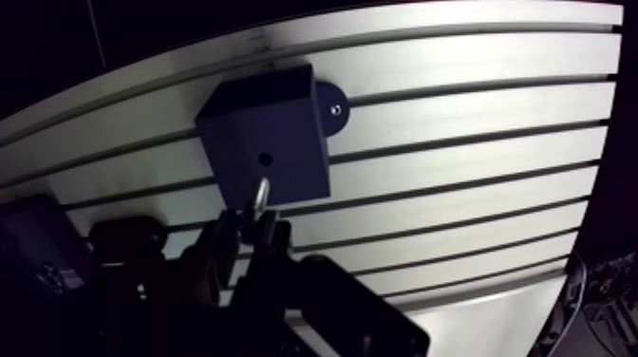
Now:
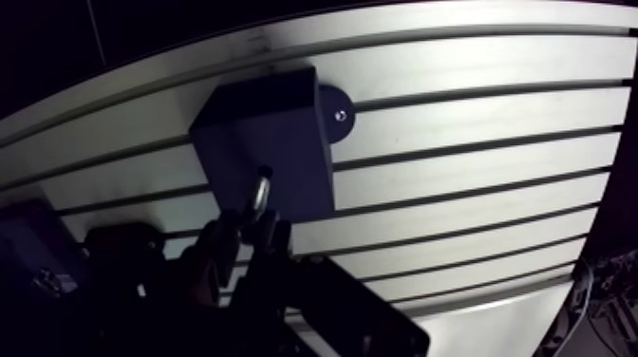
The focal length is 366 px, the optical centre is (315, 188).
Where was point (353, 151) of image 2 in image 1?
[348, 144]
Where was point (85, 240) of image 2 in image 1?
[90, 234]
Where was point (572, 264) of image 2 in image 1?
[565, 258]
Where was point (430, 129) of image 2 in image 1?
[422, 123]
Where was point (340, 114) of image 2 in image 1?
[335, 108]
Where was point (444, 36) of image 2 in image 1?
[434, 35]
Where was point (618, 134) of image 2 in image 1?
[605, 128]
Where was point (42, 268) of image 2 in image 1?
[45, 263]
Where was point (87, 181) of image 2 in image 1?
[93, 176]
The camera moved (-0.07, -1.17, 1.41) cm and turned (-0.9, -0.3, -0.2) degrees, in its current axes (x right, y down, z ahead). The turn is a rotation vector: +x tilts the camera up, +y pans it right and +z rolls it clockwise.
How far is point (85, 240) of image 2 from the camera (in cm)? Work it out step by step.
In image 1: (90, 234)
Lens distortion: too large to triangulate
Estimated depth: about 34.3 cm
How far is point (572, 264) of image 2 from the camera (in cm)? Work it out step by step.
In image 1: (565, 258)
Lens distortion: too large to triangulate
Estimated depth: about 38.9 cm
